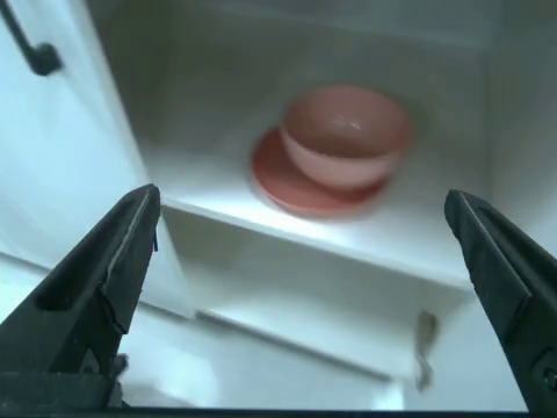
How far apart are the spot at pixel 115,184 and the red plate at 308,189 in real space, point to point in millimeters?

220 mm

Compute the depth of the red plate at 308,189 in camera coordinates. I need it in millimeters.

447 mm

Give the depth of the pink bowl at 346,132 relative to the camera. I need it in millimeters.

492 mm

